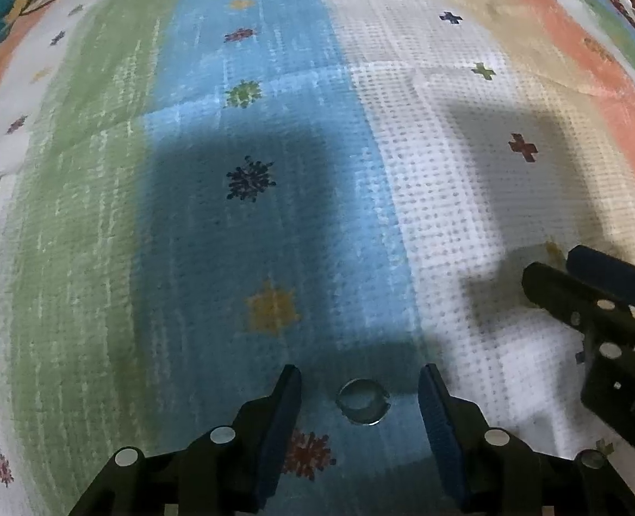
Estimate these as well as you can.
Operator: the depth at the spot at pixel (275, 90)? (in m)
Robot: About 0.162 m from the camera.
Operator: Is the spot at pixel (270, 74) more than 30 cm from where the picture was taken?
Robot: no
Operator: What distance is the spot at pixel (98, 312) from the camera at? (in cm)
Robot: It's roughly 12.6 cm from the lens.
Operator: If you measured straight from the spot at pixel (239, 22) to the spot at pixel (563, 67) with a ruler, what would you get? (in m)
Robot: Around 0.245 m.
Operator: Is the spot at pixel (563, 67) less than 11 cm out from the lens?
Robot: no
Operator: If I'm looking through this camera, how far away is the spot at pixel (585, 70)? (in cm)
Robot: Looks like 18.4 cm.
